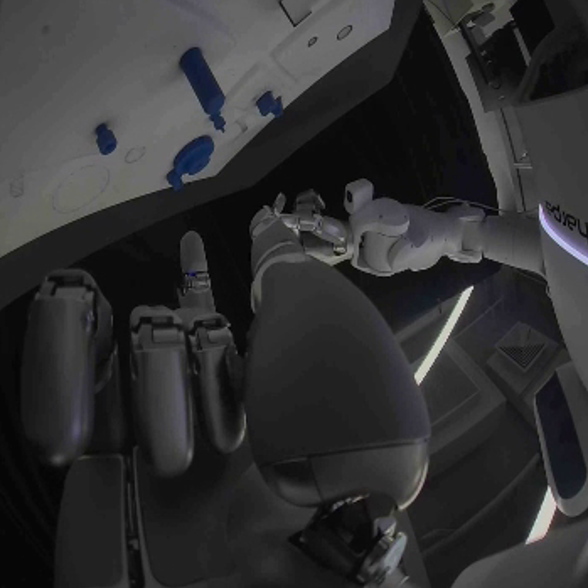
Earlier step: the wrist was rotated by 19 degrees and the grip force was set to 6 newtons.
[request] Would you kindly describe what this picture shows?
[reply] A robot's grey hand is in the foreground beside a pale surface with several blue parts on it, with another robotic arm and hand and part of a white robot body visible beyond.
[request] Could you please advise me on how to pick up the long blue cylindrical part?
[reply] Please grip it gently around the sides of its thicker cylindrical body and lift it slowly, taking care not to knock the parts nearby.
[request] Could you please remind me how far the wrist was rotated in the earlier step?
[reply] The wrist was rotated by 19 degrees.
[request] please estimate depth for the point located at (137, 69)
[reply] 84 mm
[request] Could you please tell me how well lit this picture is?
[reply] The picture is rather dim, with dark areas across much of the scene.
